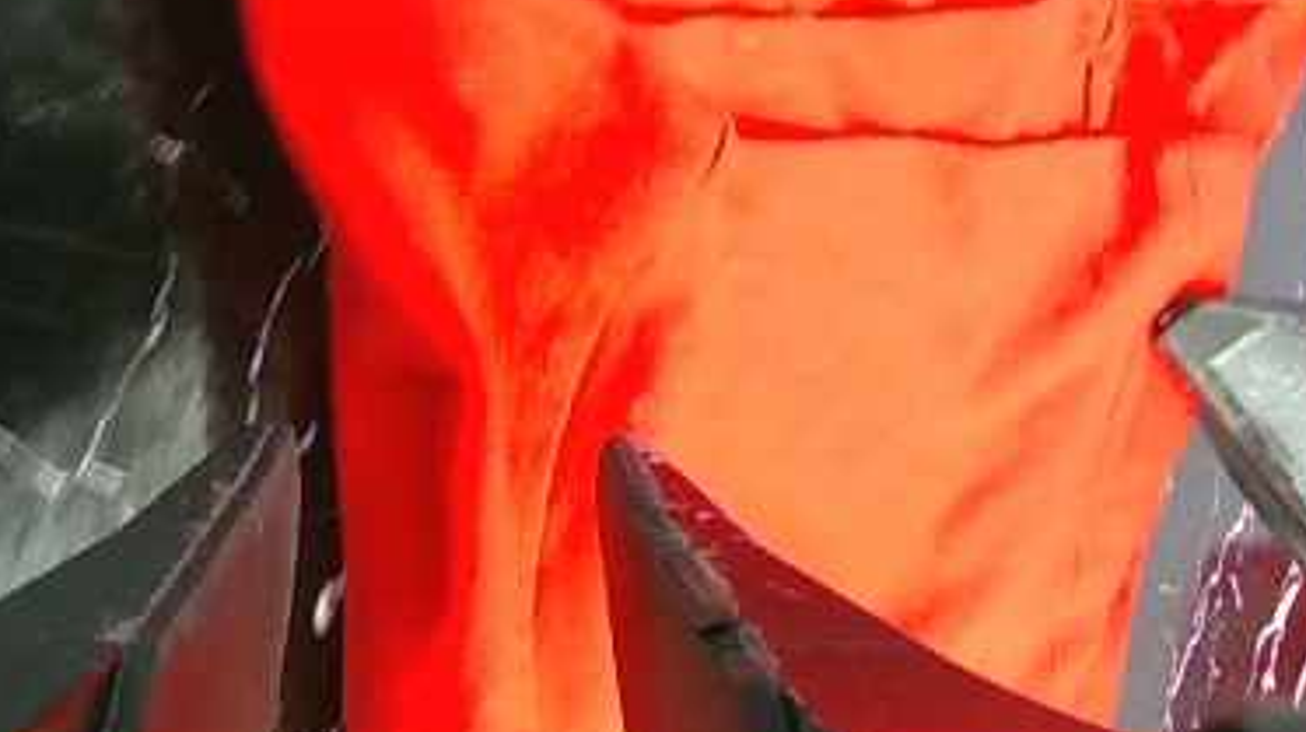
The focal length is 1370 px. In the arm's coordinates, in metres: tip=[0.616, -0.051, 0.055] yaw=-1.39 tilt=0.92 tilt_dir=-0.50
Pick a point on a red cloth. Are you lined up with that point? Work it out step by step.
Red cloth: pixel (765, 103)
Where the gripper would land, going straight down: (275, 400)
Error right in the image ≈ 0.079 m
Error up in the image ≈ 0.036 m
Image right, in the arm's axes = (cos(yaw), sin(yaw)) = (cos(-1.39), sin(-1.39)) = (0.180, -0.984)
Image up, in the arm's axes = (-sin(yaw), cos(yaw)) = (0.984, 0.180)
Move = error right · image right + error up · image up = 0.079 · (0.180, -0.984) + 0.036 · (0.984, 0.180) = (0.050, -0.071) m
New position = tip + move = (0.616, -0.051) + (0.050, -0.071) = (0.666, -0.122) m
Distance to move = √(0.050² + (-0.071)²) = 0.087 m
Lined up (within 0.02 m)? 0.087 ≥ 0.02, so no
